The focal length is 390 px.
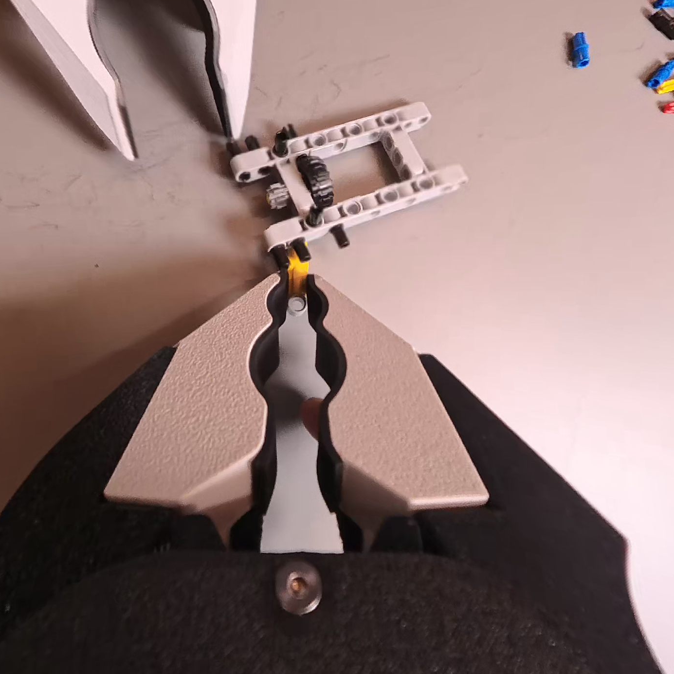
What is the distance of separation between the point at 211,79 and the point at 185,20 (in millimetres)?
51

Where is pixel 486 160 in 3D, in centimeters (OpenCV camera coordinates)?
(6.5, -7.9, 17.6)

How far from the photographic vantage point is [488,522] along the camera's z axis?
65 mm

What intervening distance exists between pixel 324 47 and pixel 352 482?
7.00 inches

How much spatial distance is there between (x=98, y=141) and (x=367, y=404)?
15.1 cm

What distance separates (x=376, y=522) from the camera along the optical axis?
75 mm

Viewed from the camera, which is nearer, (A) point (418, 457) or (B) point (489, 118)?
(A) point (418, 457)

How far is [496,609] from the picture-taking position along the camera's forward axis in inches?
2.05

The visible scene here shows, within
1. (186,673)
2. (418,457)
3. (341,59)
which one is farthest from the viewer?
(341,59)

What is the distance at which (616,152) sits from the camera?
0.617 feet

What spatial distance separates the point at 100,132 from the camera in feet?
0.475

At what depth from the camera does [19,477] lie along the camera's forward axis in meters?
0.138

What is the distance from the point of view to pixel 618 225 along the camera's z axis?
0.615 feet

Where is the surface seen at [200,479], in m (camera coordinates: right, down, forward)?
(-0.023, 0.024, 0.066)

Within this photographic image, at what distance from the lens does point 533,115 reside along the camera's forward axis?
18.1 centimetres

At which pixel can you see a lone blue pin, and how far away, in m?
(578, 48), 0.181 m

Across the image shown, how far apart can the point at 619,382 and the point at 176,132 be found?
0.217 meters
